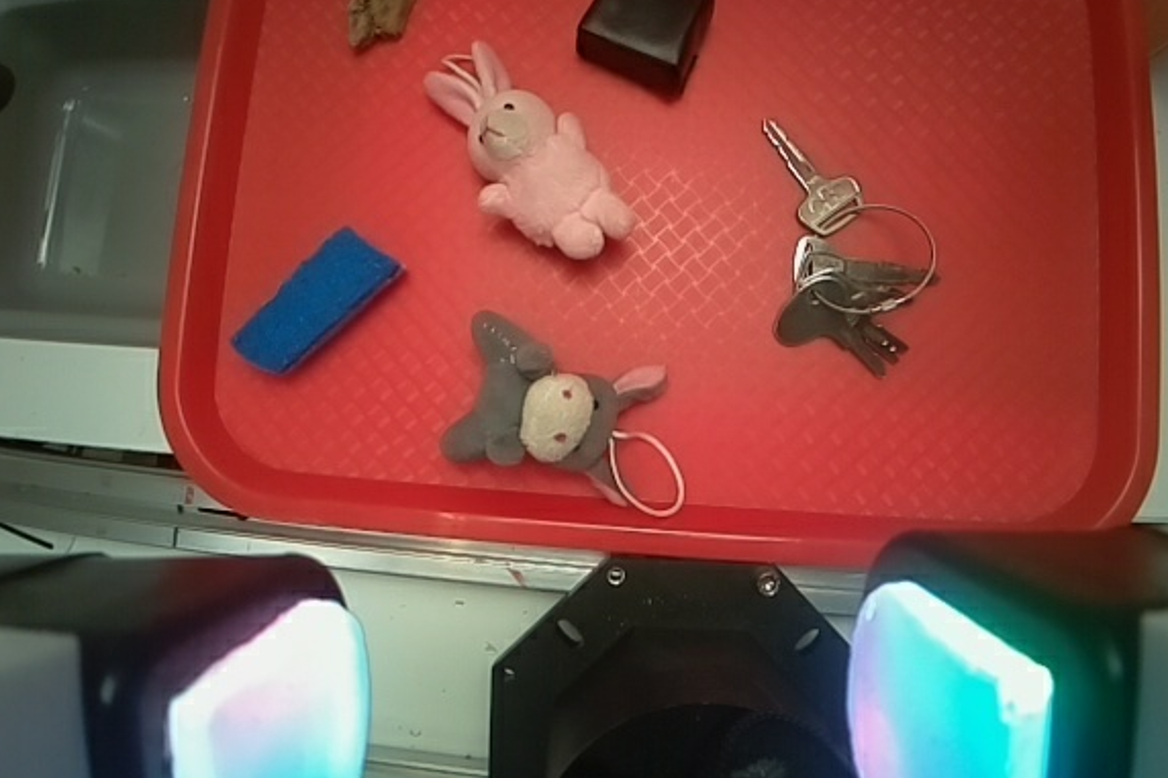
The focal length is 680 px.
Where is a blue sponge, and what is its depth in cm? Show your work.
Pixel: (317, 301)
Endpoints: (252, 362), (375, 248)
Size in the image = √((375 − 252)² + (362 − 248)²) = 168 px
True size ≈ 6.8 cm
Depth = focal length × true size ÷ size in the image = 680 × 6.8 ÷ 168 = 27.5 cm
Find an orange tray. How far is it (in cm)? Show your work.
Pixel: (1107, 262)
Endpoints: (181, 191), (1153, 220)
Size in the image = √((1153 − 181)² + (220 − 191)²) = 972 px
True size ≈ 41.5 cm
Depth = focal length × true size ÷ size in the image = 680 × 41.5 ÷ 972 = 29.0 cm
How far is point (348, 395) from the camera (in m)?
0.286
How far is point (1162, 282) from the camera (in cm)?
28.0
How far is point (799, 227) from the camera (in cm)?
28.6
